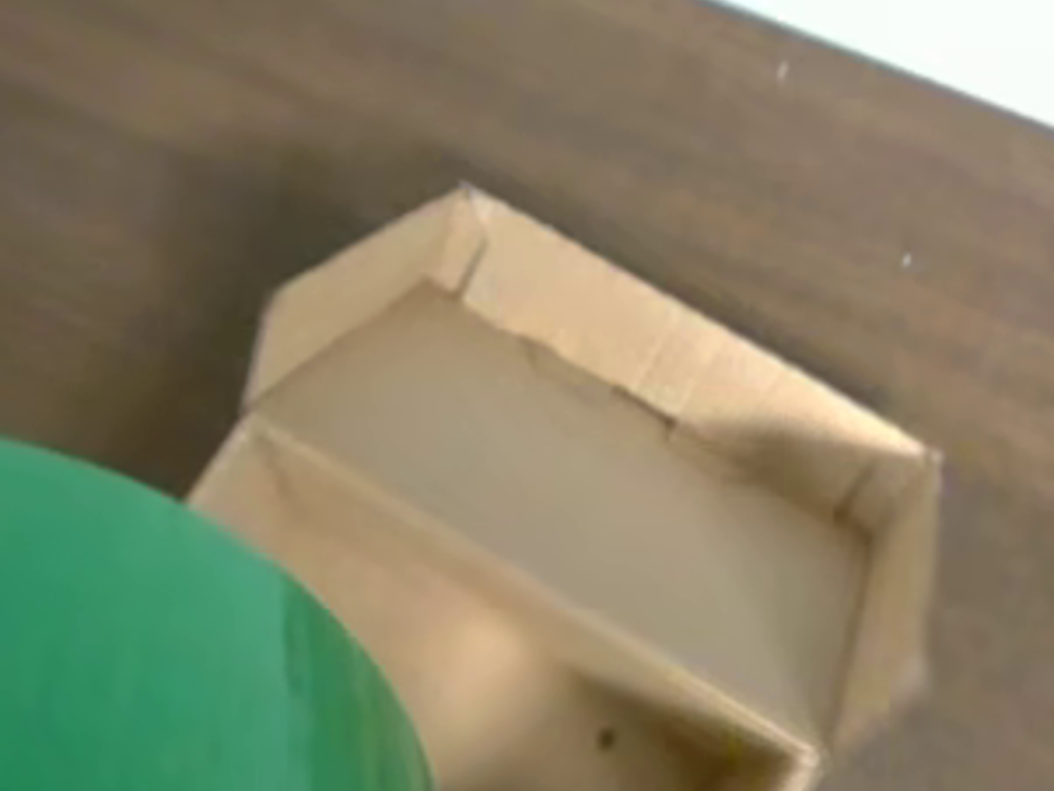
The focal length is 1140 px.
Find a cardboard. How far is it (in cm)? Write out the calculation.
Position in the image: (607, 526)
Endpoints: (245, 403), (812, 790)
Apparent size = √((812 - 245)² + (790 - 403)²) = 686 px
Actual size ≈ 19.7 cm
Depth = focal length · actual size / apparent size = 1140 · 19.7 / 686 = 32.7 cm
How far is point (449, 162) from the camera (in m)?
0.47
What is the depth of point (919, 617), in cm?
33.4
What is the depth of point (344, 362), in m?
0.37
